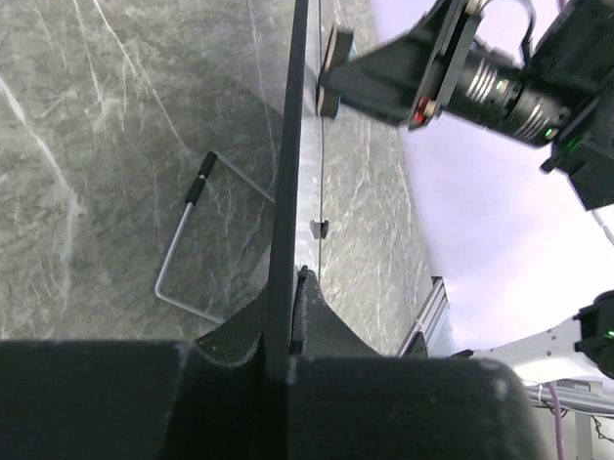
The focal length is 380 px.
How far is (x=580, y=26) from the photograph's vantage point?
267 millimetres

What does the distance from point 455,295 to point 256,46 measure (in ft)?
2.420

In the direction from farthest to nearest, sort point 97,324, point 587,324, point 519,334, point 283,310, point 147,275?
1. point 519,334
2. point 587,324
3. point 147,275
4. point 97,324
5. point 283,310

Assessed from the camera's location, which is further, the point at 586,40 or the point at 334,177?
the point at 334,177

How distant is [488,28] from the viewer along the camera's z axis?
66.7 cm

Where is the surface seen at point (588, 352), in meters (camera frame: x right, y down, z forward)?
(0.329, 0.143, 0.441)

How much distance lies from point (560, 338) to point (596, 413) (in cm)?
47.7

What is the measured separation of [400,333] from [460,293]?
11.04 inches

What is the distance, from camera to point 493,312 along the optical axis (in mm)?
889

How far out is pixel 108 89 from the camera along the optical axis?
0.992 feet

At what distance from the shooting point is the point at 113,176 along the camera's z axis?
30.2 centimetres

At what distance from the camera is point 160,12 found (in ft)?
1.132

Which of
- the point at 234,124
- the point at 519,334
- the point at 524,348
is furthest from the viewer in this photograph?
the point at 519,334

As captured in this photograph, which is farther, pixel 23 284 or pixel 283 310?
pixel 23 284

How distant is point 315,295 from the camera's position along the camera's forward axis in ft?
0.371

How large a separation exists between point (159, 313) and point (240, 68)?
272 mm

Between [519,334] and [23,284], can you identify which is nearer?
[23,284]

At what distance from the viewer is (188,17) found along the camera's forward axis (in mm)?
369

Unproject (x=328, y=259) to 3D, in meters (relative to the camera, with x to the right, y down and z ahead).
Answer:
(0.031, 0.041, 0.538)

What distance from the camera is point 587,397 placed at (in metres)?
0.796

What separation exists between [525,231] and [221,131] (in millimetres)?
662

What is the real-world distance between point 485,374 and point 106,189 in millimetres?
319

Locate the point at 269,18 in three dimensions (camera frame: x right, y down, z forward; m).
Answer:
(-0.046, -0.260, 0.467)
